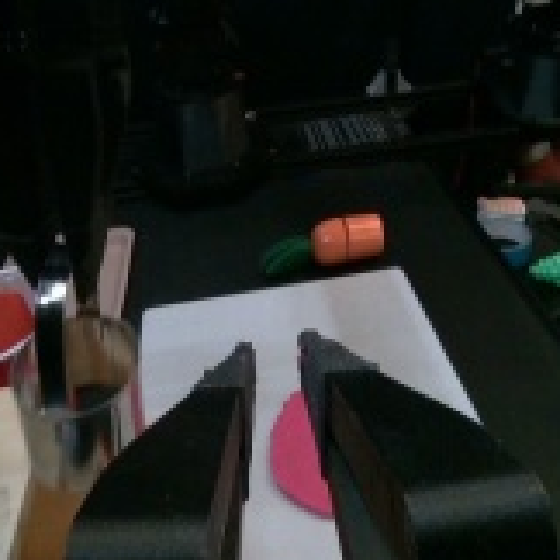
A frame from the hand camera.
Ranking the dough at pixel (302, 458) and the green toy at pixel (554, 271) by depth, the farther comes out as the green toy.
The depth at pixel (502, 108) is 85.4 cm.
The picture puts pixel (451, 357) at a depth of 44.6 cm.
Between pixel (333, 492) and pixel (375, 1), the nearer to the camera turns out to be pixel (333, 492).
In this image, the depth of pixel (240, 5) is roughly 76.9 cm.
